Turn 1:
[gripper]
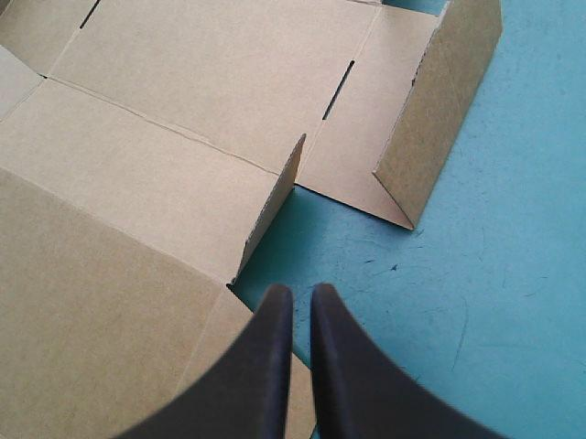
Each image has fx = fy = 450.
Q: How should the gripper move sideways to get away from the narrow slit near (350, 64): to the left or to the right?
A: left
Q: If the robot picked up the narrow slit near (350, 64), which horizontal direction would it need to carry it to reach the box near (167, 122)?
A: left
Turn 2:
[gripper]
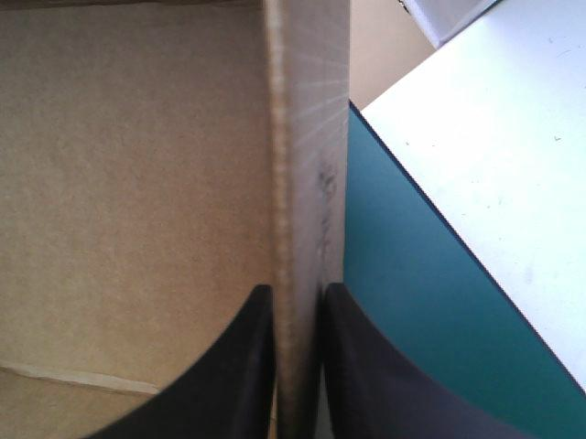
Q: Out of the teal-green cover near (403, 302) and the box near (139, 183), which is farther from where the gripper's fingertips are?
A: teal-green cover
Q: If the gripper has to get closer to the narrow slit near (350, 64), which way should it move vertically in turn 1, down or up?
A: up
